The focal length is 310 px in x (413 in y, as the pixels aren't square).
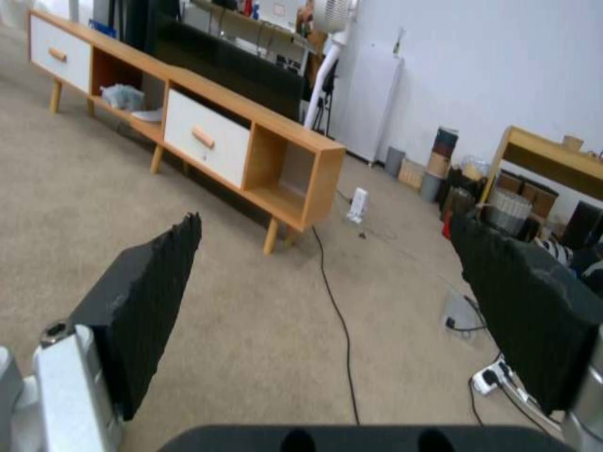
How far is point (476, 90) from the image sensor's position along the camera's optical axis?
349.3cm

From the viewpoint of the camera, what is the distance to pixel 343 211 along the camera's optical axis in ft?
6.710

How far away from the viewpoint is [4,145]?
1217 mm

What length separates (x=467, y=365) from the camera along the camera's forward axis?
1103mm

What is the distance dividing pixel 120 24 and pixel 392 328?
355.6cm

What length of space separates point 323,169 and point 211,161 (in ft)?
1.595

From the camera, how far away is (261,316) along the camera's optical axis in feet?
3.093

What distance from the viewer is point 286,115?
1465mm

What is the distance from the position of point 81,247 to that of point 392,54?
3531 millimetres

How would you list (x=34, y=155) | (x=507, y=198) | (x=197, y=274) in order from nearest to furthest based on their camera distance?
(x=197, y=274) < (x=34, y=155) < (x=507, y=198)

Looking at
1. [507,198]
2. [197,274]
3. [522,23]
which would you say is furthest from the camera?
[522,23]

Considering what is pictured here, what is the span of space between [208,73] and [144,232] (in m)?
0.832

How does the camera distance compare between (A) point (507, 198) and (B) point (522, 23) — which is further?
(B) point (522, 23)

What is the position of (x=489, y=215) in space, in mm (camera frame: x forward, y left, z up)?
(2458, -1511, 77)

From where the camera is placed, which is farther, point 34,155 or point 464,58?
point 464,58

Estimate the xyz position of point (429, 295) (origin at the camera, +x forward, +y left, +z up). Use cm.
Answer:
(145.1, -60.2, -24.2)

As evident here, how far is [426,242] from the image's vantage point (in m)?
2.095

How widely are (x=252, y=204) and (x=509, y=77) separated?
3.314 m

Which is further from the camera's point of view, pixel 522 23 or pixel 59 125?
pixel 522 23

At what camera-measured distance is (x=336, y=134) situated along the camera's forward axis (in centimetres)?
393.8

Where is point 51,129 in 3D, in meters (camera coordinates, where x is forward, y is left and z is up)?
(1.488, 1.240, 0.368)

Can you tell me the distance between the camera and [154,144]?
5.962 ft

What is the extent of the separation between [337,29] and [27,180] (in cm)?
147.6
